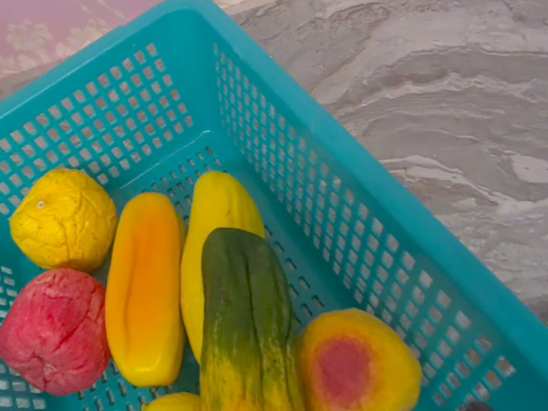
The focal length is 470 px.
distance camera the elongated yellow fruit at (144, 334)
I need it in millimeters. 286 mm
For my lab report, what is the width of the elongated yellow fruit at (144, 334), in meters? 0.049 m
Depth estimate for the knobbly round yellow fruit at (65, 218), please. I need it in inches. 13.3 in
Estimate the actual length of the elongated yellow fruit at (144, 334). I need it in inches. 4.8 in
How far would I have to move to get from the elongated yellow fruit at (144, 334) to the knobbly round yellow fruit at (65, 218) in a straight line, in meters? 0.103 m
